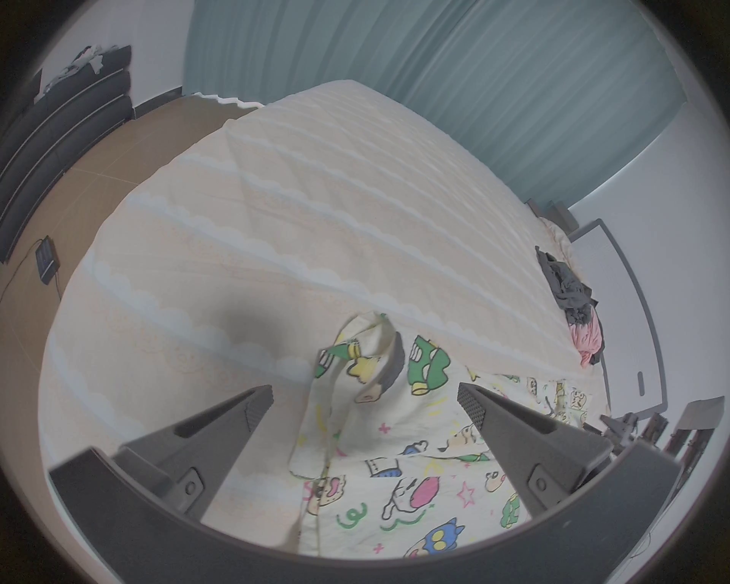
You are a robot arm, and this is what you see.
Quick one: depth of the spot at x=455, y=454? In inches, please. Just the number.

4.8

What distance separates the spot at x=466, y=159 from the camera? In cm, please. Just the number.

67.6

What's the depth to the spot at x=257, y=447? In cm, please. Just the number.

9.0

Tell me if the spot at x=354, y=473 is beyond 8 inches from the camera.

No.

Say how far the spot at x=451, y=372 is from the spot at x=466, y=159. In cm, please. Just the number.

89.2

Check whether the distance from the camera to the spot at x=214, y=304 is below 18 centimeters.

Yes.

